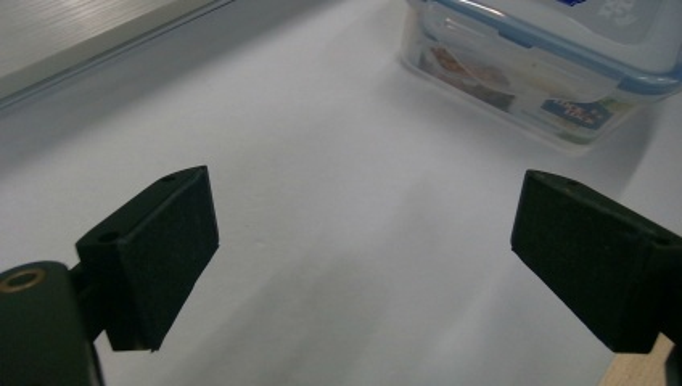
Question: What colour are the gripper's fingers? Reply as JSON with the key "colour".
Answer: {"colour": "black"}

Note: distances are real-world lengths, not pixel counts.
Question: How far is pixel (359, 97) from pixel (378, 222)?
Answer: It's about 7.4 cm.

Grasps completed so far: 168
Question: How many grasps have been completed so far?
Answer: 168 grasps

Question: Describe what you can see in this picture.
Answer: Two dark gripper fingers reach in from the left and right over a plain, pale surface. A clear plastic container with a blue-edged lid sits at the upper right, and a light-coloured ridged panel or board crosses the upper left corner.

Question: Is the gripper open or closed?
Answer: It is open.

